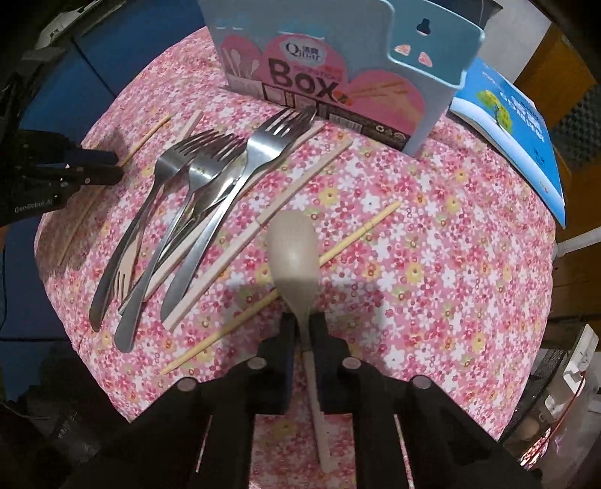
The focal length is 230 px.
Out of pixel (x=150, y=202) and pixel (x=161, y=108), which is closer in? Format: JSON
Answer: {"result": "pixel (x=150, y=202)"}
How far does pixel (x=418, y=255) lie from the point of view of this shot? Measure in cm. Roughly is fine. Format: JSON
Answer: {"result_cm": 13}
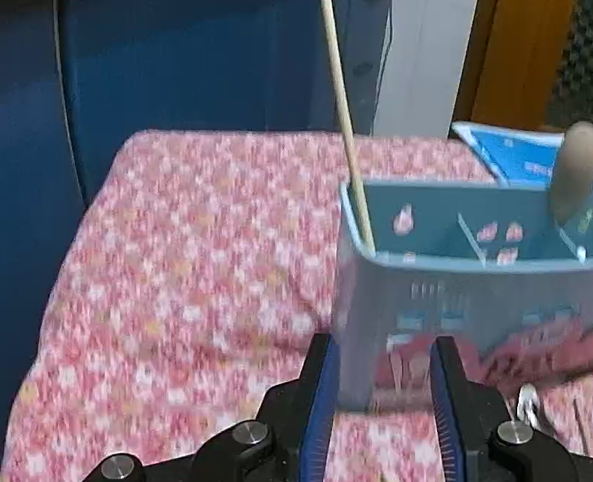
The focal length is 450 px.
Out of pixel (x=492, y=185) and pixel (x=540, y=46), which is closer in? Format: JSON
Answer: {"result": "pixel (x=492, y=185)"}
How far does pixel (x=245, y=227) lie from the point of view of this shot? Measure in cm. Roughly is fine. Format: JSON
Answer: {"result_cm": 36}
